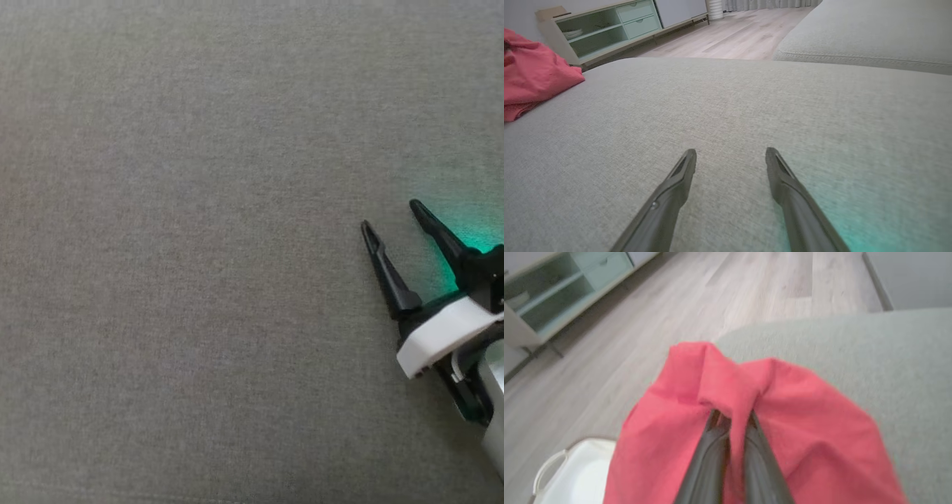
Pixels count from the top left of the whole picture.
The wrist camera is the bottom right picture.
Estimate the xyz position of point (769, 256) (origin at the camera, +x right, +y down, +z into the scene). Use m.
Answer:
(0.317, -0.933, 1.561)

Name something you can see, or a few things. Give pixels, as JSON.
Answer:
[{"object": "red garment", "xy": [807, 432]}]

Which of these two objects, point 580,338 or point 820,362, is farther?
point 580,338

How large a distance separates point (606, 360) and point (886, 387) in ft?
4.117

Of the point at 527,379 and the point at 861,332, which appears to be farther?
the point at 527,379

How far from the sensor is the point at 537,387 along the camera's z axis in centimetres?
113.5

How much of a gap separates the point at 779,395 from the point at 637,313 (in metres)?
1.580

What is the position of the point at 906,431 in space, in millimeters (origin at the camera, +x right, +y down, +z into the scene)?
(141, 42, 153)

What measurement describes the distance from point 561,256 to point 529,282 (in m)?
0.291

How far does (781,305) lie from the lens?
1.042 metres

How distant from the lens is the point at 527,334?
3.863 feet

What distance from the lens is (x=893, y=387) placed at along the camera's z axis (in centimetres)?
18.2

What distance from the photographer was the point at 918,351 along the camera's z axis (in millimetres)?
200

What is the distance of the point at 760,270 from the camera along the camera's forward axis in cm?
141.0

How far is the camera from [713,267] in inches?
67.78

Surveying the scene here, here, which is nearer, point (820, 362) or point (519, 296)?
point (820, 362)

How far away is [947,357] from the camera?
18.5cm

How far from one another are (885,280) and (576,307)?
5.765 feet
